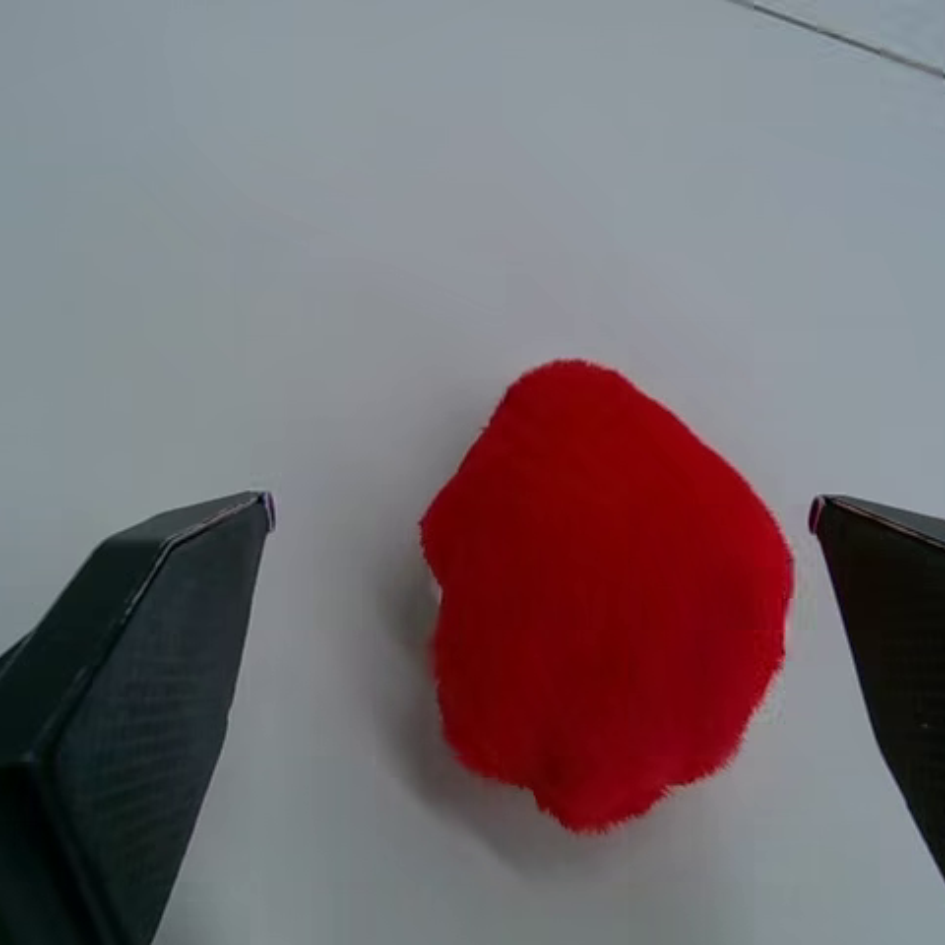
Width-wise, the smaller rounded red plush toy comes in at 62 mm.
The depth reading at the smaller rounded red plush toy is 119 mm.
